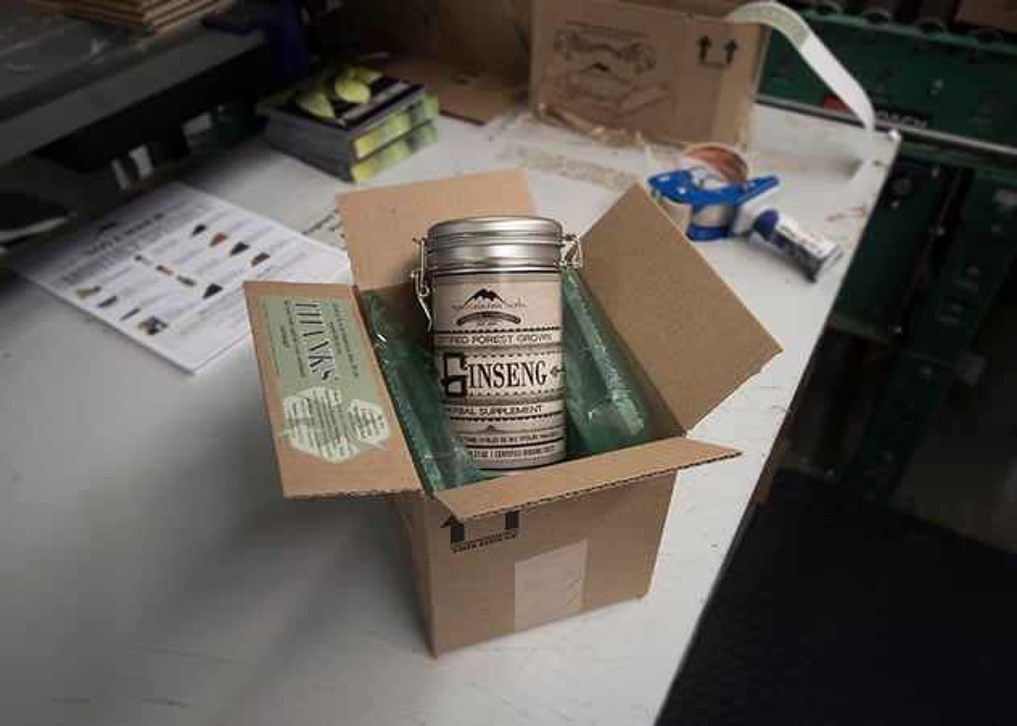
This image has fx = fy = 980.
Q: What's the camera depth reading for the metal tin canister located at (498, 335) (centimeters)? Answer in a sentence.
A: I'd say 59.8cm.
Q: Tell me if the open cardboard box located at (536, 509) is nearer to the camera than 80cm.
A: yes
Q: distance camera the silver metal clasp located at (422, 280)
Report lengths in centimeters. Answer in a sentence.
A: I'd say 64.8cm.
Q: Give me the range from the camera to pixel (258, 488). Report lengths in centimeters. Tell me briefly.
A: Around 71.4cm.
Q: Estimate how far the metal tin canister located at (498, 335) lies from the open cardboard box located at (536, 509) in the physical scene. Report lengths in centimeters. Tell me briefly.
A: About 11.1cm.
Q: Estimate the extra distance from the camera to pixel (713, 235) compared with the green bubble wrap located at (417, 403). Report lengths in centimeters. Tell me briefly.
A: About 28.4cm further away.
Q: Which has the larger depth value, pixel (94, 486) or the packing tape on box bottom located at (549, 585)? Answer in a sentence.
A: Pixel (94, 486) is further.
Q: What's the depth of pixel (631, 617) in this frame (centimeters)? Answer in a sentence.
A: I'd say 63.3cm.
